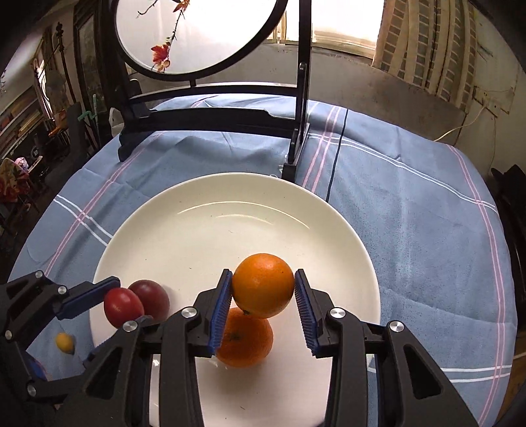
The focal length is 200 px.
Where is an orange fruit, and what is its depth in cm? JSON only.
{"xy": [263, 279], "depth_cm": 10.7}
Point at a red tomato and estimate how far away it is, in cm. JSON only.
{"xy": [123, 306], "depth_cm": 10.1}
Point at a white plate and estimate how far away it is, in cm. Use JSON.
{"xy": [198, 229], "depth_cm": 20.7}
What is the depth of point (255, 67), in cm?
76.1
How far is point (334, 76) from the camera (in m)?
0.673
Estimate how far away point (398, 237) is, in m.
0.202
